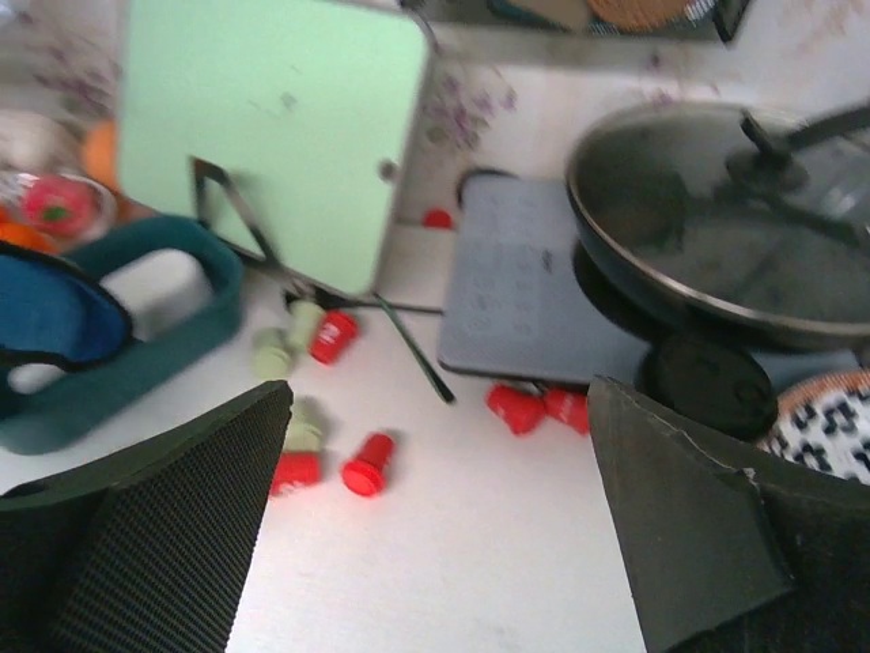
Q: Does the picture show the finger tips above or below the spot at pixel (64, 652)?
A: Above
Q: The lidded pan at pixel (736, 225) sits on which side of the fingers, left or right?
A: Right
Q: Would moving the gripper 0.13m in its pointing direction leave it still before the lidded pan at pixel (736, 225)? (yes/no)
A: Yes
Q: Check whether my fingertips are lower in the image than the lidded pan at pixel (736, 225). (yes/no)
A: Yes
